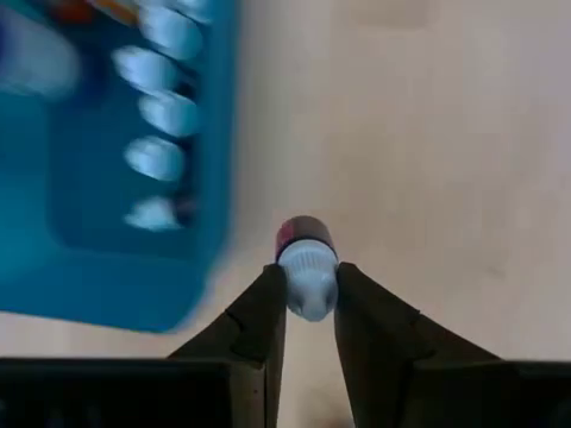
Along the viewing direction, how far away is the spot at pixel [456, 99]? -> Approx. 7.5 inches.
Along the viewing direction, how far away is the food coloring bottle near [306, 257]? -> Approx. 3.9 inches.
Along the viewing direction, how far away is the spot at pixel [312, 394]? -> Approx. 8.5 inches.
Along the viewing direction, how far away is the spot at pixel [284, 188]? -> Approx. 8.1 inches.
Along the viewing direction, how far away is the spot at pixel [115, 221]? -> Approx. 8.5 inches.
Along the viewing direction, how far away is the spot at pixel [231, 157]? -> Approx. 8.2 inches.
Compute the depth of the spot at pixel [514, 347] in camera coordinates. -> Approx. 7.8 inches.
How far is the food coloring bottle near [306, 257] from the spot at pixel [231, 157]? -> Approx. 4.8 inches.
